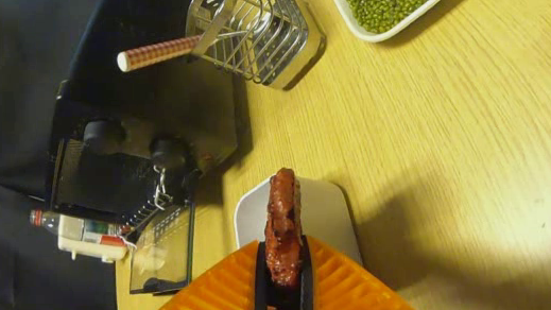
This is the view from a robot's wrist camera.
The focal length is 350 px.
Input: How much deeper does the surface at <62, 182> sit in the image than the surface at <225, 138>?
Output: 0.06 metres
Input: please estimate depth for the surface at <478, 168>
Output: 0.14 metres
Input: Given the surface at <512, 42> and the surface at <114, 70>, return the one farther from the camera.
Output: the surface at <114, 70>
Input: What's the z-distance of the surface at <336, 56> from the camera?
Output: 0.24 metres
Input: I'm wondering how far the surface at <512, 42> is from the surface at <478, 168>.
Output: 0.07 metres
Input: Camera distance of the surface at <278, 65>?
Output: 0.27 metres
